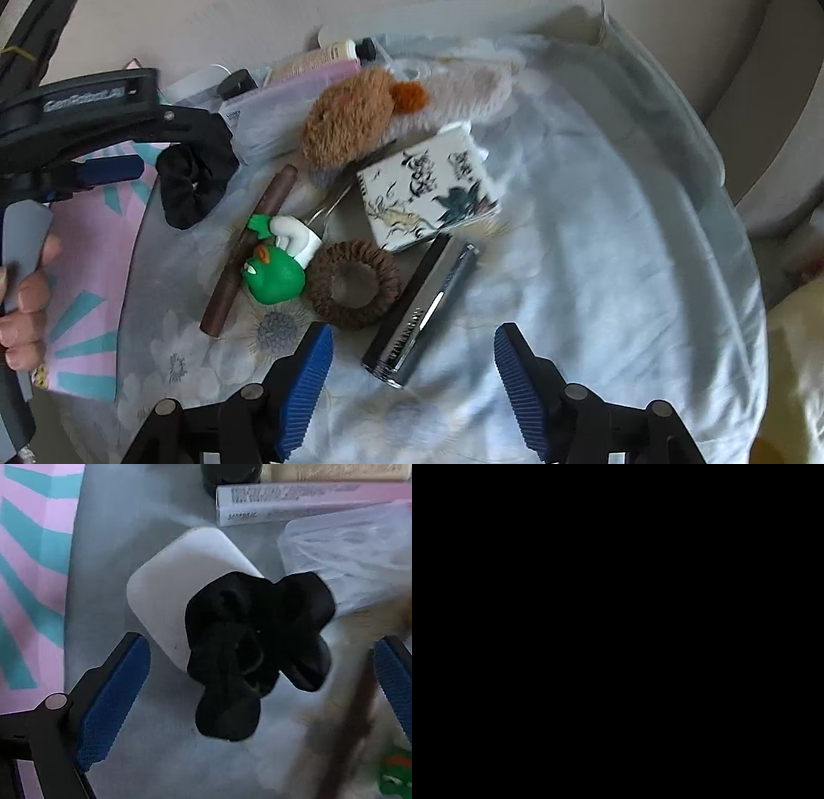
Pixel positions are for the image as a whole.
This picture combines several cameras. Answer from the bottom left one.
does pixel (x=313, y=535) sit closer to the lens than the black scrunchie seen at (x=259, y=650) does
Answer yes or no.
No.
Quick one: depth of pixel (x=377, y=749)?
The camera is 15.2cm from pixel (x=377, y=749).
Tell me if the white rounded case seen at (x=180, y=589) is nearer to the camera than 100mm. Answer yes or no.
No.
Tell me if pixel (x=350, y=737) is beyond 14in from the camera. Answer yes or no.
No.
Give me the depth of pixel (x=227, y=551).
It's 15.0cm away.
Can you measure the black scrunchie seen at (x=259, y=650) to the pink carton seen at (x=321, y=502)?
Looks like 9.1cm.
